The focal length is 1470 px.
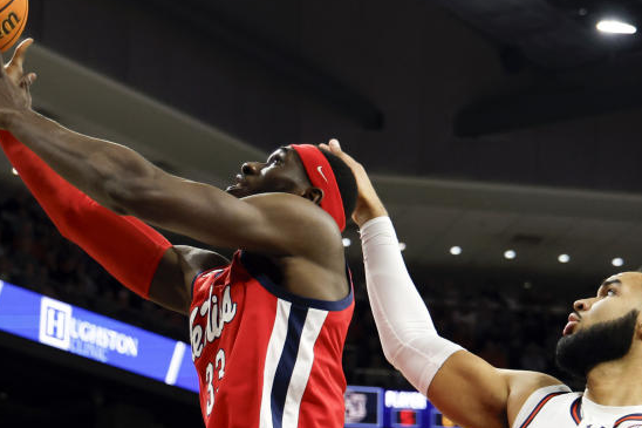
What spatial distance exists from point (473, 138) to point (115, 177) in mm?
19752

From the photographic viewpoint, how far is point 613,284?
11.4 ft

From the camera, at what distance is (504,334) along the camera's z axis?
2416cm

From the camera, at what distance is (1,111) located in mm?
3437

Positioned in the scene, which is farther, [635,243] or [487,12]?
[635,243]

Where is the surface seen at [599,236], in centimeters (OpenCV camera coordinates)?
(468, 38, 2483)

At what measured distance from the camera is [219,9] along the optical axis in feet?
66.6

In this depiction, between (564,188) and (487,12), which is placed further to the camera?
(564,188)

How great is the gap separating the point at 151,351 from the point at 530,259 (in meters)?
8.66

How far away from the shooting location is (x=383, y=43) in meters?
22.6

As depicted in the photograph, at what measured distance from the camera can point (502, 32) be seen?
66.1 ft

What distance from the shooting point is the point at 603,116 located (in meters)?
23.4

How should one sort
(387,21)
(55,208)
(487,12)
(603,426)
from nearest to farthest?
(603,426) → (55,208) → (487,12) → (387,21)

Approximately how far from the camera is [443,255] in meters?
25.8

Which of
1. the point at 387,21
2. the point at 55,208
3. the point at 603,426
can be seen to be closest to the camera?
the point at 603,426

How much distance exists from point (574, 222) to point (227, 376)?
2128cm

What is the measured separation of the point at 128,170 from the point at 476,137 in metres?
19.7

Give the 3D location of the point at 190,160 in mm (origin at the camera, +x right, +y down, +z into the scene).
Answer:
(-1907, -786, 21486)

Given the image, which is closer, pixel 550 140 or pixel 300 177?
pixel 300 177

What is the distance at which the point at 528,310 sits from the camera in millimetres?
24789

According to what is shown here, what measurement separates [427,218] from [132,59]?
6.67 meters

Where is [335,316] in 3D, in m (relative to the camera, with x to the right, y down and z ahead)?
(0.04, 0.25, 3.54)

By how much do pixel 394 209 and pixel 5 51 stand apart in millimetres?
19536
